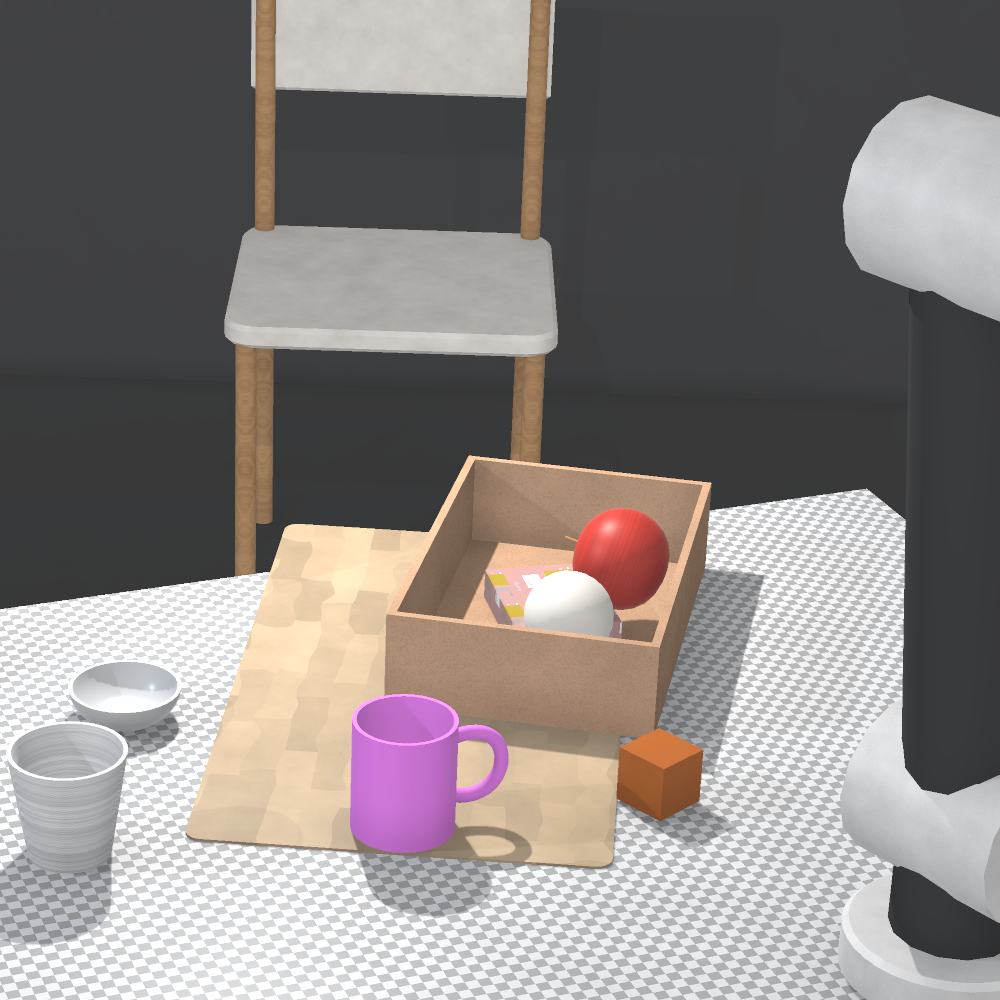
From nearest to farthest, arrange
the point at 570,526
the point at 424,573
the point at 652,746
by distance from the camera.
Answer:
the point at 652,746
the point at 424,573
the point at 570,526

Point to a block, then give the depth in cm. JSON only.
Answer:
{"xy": [659, 774], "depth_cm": 196.5}

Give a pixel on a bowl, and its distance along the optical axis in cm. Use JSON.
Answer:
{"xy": [125, 693], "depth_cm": 210.5}

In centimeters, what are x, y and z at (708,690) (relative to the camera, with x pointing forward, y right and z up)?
(215.9, 15.7, -14.3)

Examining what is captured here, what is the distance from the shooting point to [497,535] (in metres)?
2.370

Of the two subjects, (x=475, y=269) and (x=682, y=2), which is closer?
(x=475, y=269)

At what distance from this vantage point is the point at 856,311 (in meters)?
4.759

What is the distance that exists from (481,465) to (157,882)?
0.579 m

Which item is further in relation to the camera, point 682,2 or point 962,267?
point 682,2

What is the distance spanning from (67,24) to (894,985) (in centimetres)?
311.4

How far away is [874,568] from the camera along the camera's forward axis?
2366 mm

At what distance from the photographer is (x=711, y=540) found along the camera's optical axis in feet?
7.885

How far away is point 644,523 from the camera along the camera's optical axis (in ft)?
7.161

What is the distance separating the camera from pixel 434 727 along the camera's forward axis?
1958mm

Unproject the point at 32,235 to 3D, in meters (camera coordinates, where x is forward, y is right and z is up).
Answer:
(4.690, -0.762, 0.431)

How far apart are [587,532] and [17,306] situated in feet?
8.913

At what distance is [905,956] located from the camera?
1.776m

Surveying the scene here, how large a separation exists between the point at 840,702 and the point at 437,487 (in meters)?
2.321

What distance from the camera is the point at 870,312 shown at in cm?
476.0
